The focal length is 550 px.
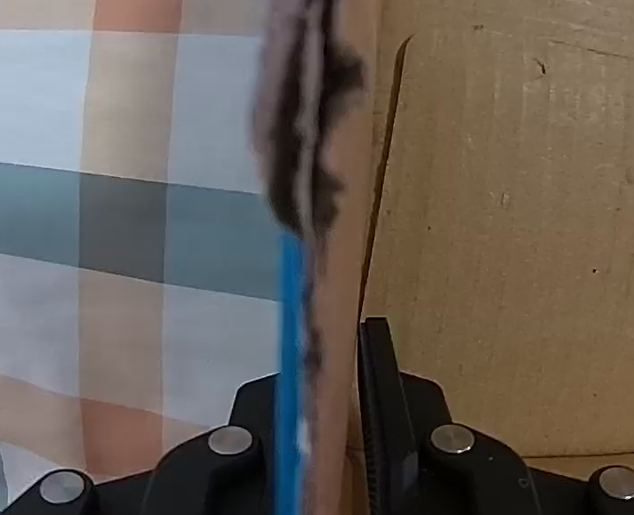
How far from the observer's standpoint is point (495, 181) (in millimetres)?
140

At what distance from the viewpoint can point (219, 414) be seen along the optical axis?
0.550ft

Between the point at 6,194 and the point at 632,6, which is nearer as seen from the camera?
the point at 632,6

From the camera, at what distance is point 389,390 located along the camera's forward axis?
0.094 meters

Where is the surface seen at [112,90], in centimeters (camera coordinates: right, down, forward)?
(-6.2, -4.9, 15.2)

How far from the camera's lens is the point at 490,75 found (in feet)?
0.443

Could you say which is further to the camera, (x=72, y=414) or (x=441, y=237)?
(x=72, y=414)

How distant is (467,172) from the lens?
0.141 m

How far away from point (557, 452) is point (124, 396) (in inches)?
5.50

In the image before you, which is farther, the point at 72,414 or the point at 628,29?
the point at 72,414

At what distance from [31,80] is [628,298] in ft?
0.646

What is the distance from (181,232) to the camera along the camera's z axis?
15.8cm

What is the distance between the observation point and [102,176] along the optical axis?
157 millimetres

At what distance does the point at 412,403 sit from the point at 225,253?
83 mm

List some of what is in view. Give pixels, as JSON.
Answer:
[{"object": "cardboard box wall", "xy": [329, 137]}]

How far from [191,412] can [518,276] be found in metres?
0.108

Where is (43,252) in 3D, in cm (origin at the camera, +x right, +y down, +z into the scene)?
(-8.9, 0.0, 16.3)

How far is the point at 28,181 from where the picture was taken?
0.159 meters
